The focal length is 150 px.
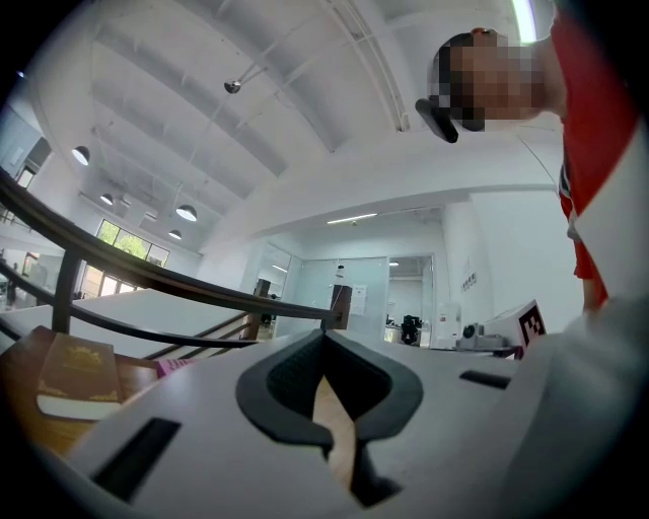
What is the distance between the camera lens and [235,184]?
3650 millimetres

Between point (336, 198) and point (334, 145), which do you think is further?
point (334, 145)

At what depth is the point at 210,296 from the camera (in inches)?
19.19

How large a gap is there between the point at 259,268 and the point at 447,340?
12.814 feet

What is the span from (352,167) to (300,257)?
328.5cm

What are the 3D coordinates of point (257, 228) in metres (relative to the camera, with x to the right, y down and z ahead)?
(-1.396, -0.610, 2.993)

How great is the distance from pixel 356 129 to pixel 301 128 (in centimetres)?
97.3

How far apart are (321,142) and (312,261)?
3204 millimetres

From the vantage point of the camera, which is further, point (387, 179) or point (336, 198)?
point (336, 198)

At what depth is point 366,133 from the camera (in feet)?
7.17

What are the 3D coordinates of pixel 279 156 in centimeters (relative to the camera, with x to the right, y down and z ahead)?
(-99.4, -224.7, 295.1)

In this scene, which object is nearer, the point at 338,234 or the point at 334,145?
the point at 334,145

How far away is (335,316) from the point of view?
1304 mm

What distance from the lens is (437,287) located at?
2.69m

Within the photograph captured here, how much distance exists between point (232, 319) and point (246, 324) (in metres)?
0.24

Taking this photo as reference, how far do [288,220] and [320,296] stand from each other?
241.1 centimetres

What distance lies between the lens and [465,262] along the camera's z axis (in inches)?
65.62

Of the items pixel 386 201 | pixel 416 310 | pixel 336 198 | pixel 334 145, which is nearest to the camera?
pixel 386 201

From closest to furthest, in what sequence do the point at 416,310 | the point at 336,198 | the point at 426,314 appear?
the point at 336,198 → the point at 426,314 → the point at 416,310

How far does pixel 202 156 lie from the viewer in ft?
8.63

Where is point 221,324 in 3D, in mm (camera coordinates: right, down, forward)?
(-1427, 933, 1792)

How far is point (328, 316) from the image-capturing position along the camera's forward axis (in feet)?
3.92

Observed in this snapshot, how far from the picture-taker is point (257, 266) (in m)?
3.51
